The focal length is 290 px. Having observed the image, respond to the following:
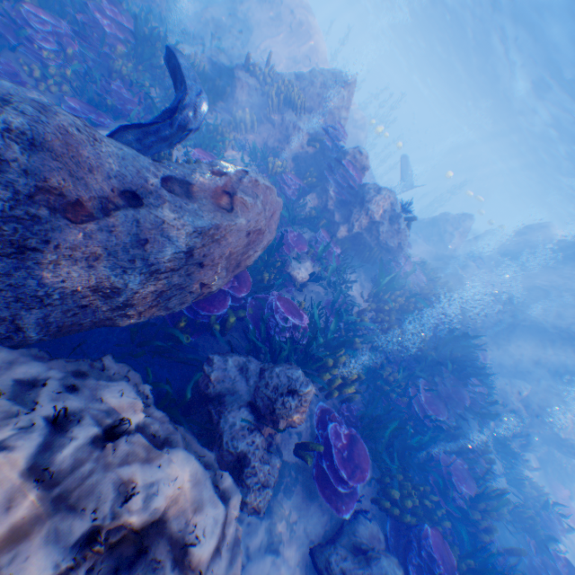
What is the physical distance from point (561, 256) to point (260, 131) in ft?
63.5

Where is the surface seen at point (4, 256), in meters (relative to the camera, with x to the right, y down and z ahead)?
(-2.77, -0.30, 2.81)

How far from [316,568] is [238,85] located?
547 inches

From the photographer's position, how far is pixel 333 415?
6.11m

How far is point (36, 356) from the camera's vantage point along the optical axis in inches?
80.3

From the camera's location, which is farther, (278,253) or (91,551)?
(278,253)

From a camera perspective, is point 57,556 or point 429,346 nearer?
point 57,556

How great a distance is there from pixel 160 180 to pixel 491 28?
85.6 ft

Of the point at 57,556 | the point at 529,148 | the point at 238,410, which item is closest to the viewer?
the point at 57,556

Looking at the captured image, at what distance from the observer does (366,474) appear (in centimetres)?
547

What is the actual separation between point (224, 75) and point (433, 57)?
1298 inches

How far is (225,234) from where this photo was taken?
492cm

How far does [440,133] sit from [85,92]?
7605 cm

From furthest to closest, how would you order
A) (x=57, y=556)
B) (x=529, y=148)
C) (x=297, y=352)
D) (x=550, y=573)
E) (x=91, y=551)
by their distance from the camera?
(x=529, y=148)
(x=550, y=573)
(x=297, y=352)
(x=91, y=551)
(x=57, y=556)

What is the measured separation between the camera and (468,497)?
7676 millimetres

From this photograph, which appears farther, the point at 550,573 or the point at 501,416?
the point at 501,416

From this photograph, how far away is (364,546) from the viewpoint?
16.6ft

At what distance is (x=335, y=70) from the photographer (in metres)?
11.6

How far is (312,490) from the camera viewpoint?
17.9 ft

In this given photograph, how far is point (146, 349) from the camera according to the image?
16.2 feet

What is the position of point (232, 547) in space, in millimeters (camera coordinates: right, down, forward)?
(-464, 2184, 2414)

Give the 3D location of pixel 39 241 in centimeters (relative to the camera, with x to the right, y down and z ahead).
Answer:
(-260, -49, 301)

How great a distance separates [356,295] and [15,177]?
842 cm
